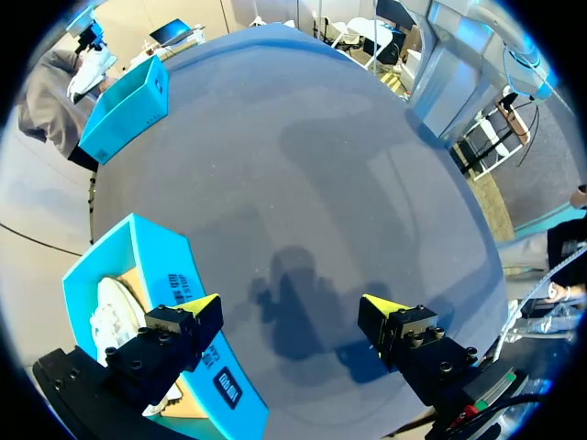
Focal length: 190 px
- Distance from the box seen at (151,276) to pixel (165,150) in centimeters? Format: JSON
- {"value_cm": 35.3}
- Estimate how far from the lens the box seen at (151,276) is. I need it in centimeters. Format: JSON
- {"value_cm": 17.9}
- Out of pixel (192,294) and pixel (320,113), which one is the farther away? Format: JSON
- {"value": "pixel (320,113)"}
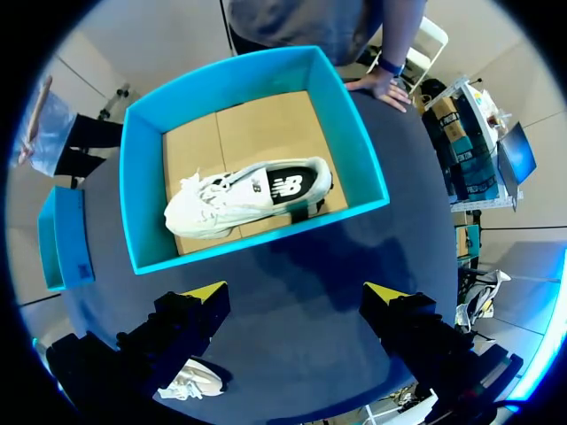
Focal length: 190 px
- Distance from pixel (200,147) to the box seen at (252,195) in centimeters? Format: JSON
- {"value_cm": 20.8}
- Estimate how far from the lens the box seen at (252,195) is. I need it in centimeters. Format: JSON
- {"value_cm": 23.9}
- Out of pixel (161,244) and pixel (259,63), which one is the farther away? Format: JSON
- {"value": "pixel (161,244)"}
